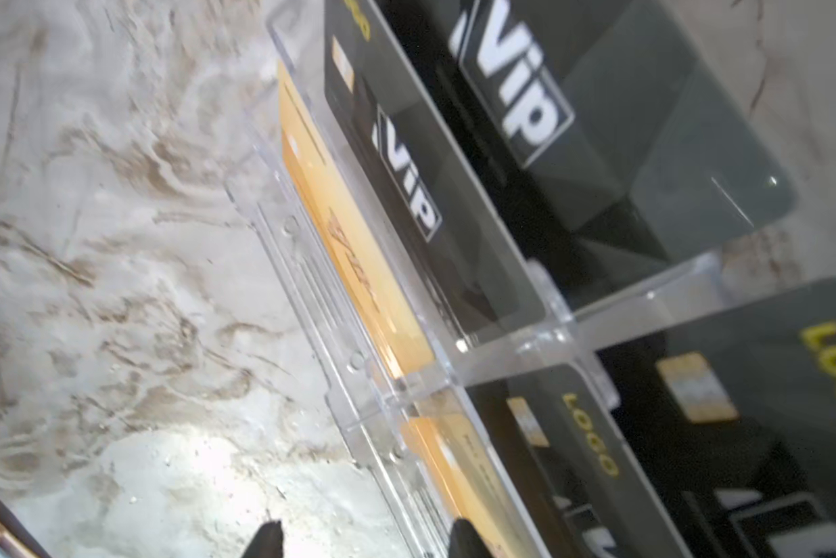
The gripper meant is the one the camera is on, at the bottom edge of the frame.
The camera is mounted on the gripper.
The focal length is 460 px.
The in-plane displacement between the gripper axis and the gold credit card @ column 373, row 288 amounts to zero inches right and one inch up.
